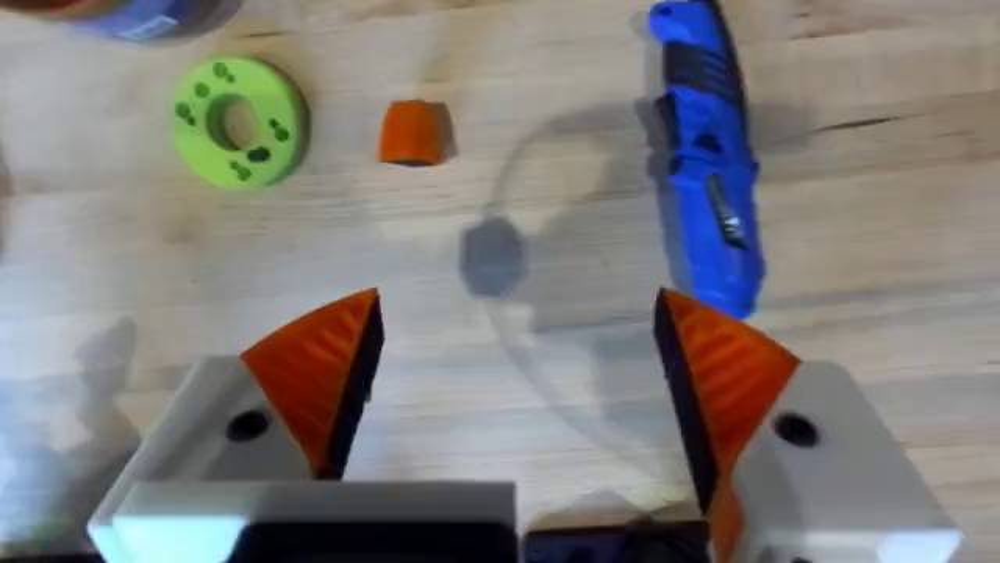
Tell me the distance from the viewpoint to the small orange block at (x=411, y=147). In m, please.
around 0.321 meters
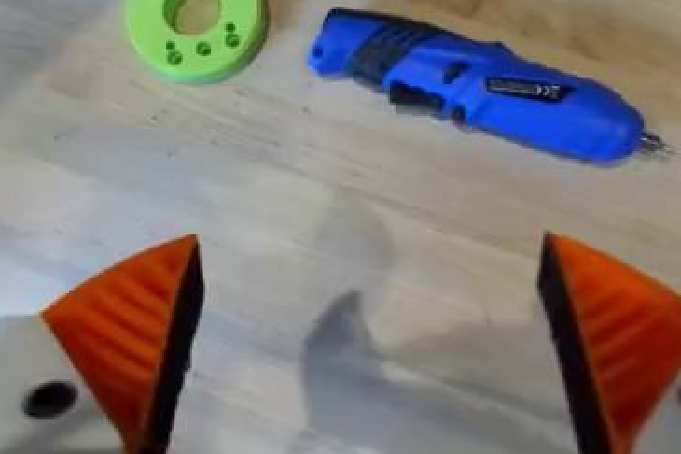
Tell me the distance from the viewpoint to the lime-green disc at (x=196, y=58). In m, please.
around 0.433 meters
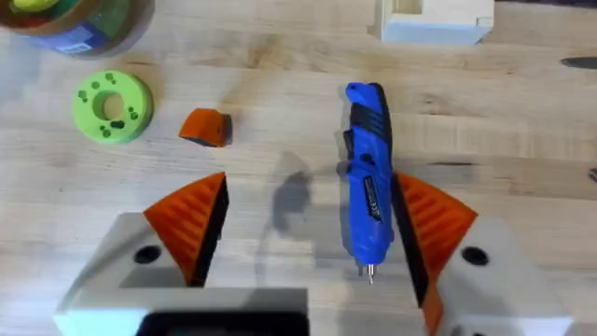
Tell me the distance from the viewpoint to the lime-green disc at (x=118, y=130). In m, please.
around 0.403 meters
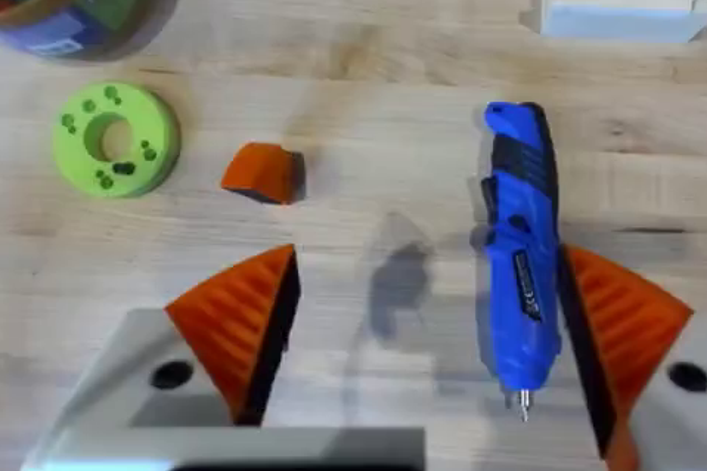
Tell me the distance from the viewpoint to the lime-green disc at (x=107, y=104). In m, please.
around 0.406 meters
